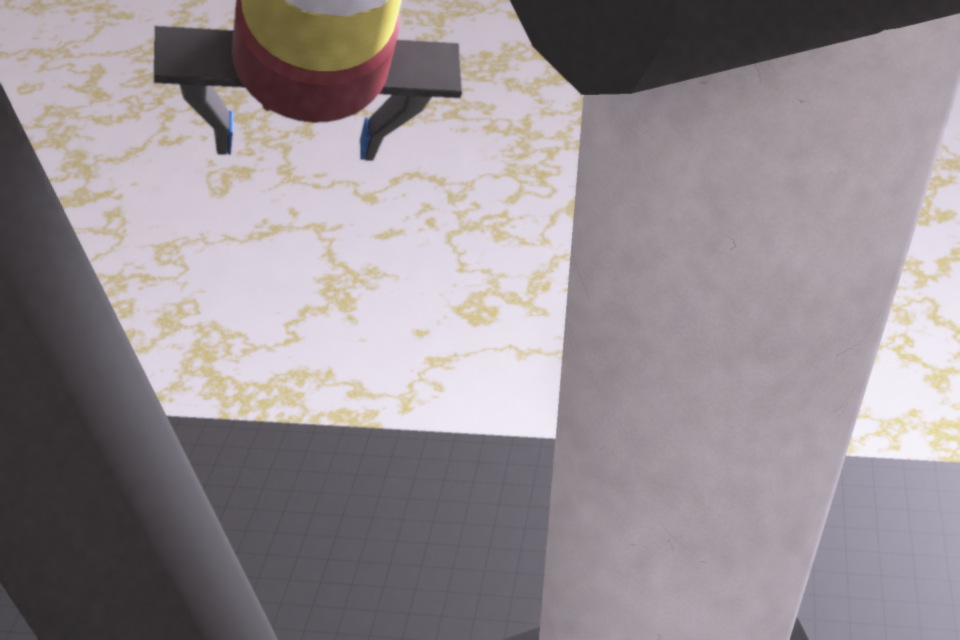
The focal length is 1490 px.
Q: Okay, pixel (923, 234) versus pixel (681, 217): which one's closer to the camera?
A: pixel (681, 217)
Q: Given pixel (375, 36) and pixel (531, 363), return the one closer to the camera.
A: pixel (375, 36)
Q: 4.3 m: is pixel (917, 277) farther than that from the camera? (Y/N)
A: N
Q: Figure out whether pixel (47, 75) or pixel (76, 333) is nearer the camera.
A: pixel (76, 333)
